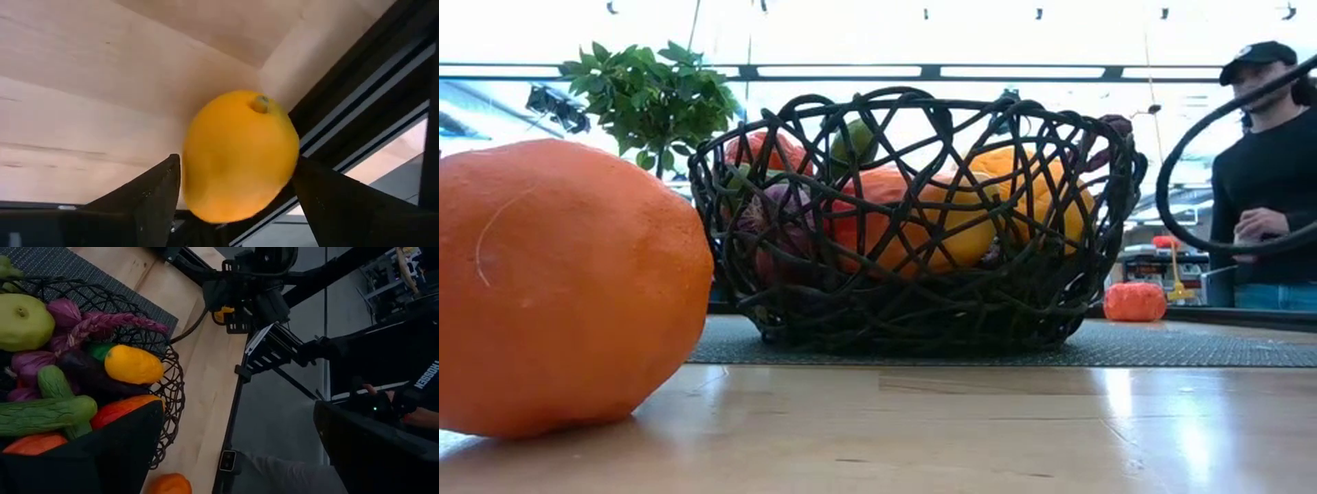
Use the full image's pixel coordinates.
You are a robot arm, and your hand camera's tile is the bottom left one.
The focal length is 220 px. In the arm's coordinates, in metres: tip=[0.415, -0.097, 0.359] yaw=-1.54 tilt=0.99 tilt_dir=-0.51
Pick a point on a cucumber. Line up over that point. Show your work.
Cucumber: at (41, 415)
Spot straight below the gripper: (93, 459)
Gap right in the image ≈ -0.083 m
Gap up in the image ≈ 0.032 m
Image right, in the arm's axes = (cos(yaw), sin(yaw)) = (cos(-1.54), sin(-1.54)) = (0.031, -1.000)
Image up, in the arm's axes = (-sin(yaw), cos(yaw)) = (1.000, 0.031)
Move = gap right × image right + gap up × image up = -0.083 × (0.031, -1.000) + 0.032 × (1.000, 0.031) = (0.029, 0.084) m
Target = tip + move = (0.415, -0.097) + (0.029, 0.084) = (0.444, -0.013) m
Distance to move = √(0.029² + 0.084²) = 0.089 m
Lined up already (within 0.02 m)? 0.089 ≥ 0.02, so no
